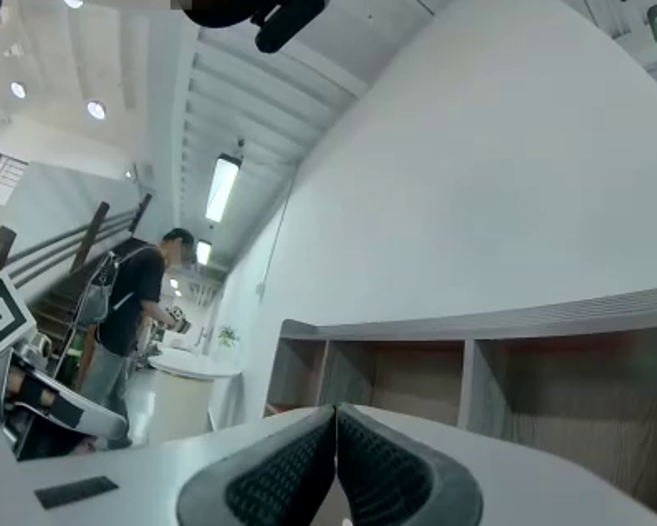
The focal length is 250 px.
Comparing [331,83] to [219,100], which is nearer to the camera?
[331,83]

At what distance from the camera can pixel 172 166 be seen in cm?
232.7

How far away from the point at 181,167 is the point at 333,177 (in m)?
2.131

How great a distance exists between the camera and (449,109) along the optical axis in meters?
0.638

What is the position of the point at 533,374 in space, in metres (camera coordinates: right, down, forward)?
(0.273, 0.145, 0.254)

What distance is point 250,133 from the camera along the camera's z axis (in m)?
2.034

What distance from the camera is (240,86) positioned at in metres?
1.628

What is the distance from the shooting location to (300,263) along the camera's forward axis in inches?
50.59

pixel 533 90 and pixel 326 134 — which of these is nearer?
pixel 533 90

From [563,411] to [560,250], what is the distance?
0.745 ft

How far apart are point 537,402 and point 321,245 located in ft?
3.138

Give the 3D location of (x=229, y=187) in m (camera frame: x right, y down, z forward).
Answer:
(-0.901, -0.691, 2.191)

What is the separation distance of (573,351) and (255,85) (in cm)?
213.2

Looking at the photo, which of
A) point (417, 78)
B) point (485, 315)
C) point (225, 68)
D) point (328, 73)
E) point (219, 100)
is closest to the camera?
point (485, 315)

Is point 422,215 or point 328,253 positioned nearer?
point 422,215

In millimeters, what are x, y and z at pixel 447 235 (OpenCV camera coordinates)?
(254, -62, 504)

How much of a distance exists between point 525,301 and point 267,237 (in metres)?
2.297

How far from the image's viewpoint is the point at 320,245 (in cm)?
112.8

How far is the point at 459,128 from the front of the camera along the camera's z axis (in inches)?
22.81

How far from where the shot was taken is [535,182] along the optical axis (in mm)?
356

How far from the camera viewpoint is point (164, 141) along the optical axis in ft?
6.617

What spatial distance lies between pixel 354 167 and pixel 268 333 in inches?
38.46

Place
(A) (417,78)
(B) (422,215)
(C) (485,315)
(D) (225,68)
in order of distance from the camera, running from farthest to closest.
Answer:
(D) (225,68) > (A) (417,78) > (B) (422,215) > (C) (485,315)
